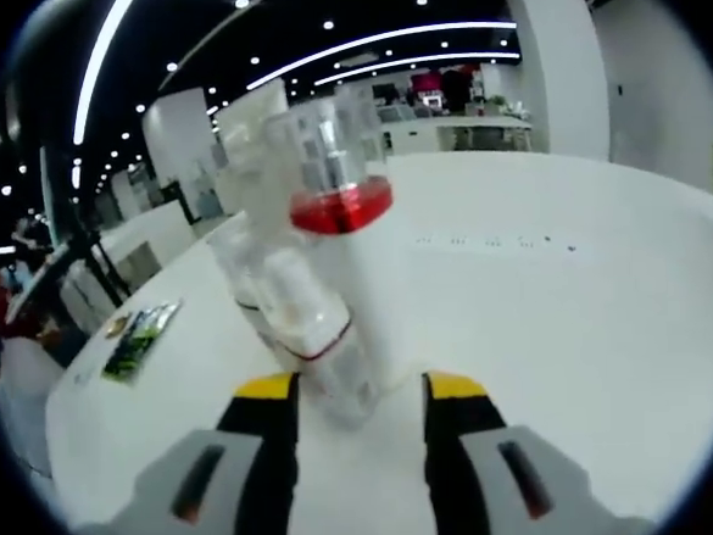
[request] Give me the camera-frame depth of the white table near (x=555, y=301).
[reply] around 16.9 cm
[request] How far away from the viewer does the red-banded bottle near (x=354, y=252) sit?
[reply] around 9.3 cm
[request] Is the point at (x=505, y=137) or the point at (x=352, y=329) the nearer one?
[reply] the point at (x=352, y=329)
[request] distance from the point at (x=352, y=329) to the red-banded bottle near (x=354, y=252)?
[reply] around 3.5 cm
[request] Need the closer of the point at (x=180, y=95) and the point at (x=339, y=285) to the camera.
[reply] the point at (x=339, y=285)
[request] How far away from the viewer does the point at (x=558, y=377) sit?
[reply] around 11.8 cm
